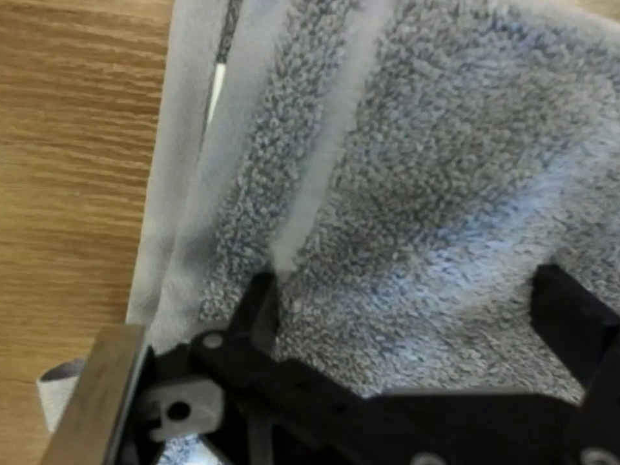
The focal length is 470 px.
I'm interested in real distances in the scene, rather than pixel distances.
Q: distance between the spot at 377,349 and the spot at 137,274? Estimated: 8 centimetres.
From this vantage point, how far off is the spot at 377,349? 16 centimetres from the camera.
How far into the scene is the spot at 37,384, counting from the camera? It's 17 centimetres away.
